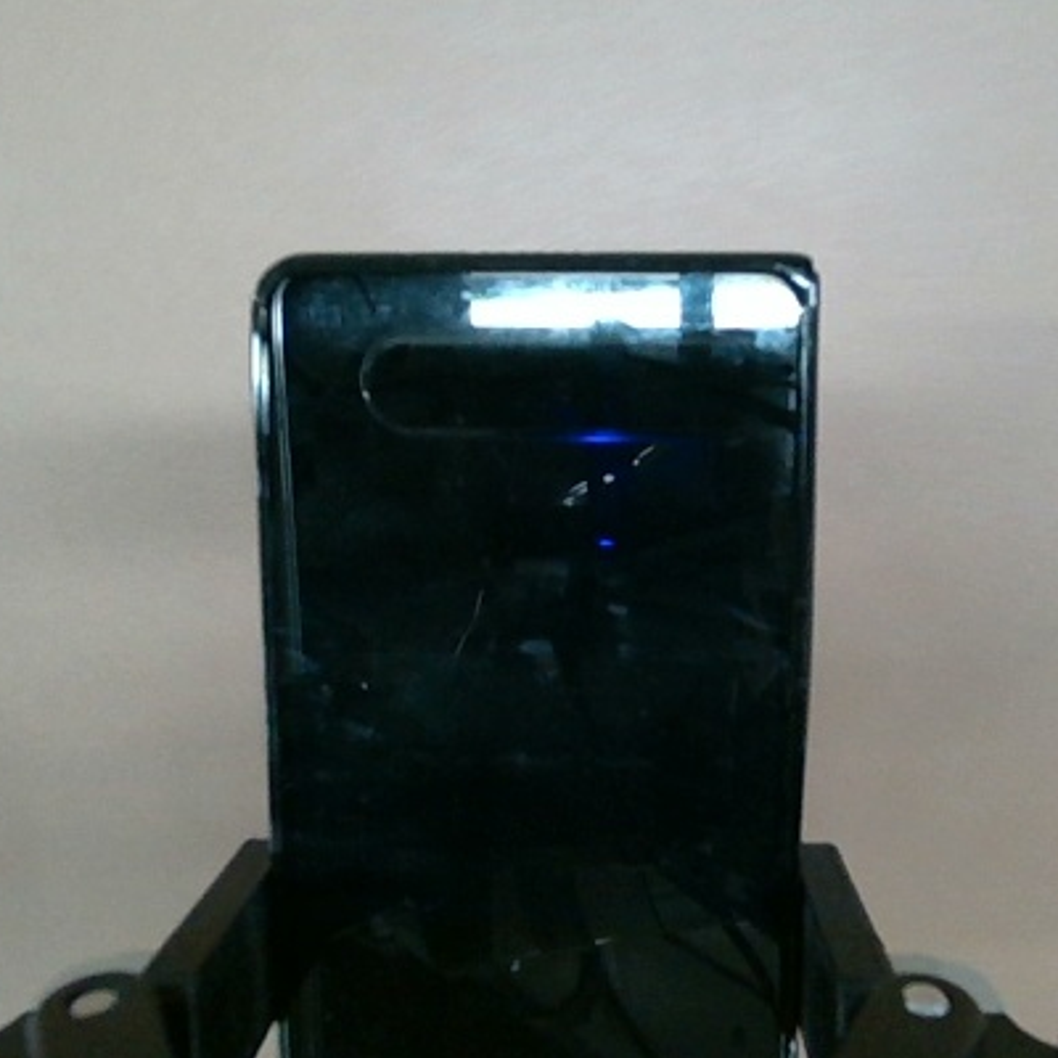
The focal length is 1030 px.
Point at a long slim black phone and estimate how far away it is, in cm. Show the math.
Pixel: (538, 461)
Endpoints: (268, 685), (805, 685)
Apparent span = 805 - 268 = 537 px
Actual span ≈ 7.0 cm
Distance = focal length * actual span / apparent span = 1030 * 7.0 / 537 = 13.4 cm
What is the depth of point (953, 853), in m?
0.263
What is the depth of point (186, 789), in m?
0.254
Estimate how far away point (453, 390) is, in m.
0.128
